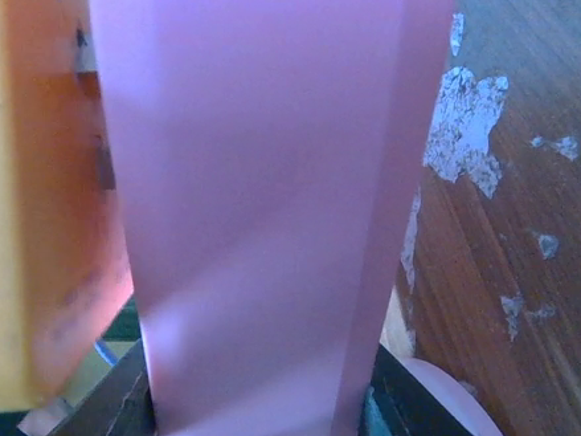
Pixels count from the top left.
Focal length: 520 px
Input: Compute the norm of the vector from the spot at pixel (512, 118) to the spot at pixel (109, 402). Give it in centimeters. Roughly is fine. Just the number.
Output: 9
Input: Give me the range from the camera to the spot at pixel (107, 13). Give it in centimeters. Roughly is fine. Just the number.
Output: 4
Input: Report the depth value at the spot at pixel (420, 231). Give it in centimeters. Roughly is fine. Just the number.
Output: 14
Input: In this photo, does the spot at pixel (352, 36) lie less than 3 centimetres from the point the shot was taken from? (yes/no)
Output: No.
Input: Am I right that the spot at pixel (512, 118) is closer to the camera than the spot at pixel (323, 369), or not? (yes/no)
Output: No.
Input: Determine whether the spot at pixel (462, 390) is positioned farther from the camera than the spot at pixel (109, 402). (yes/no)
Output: Yes.
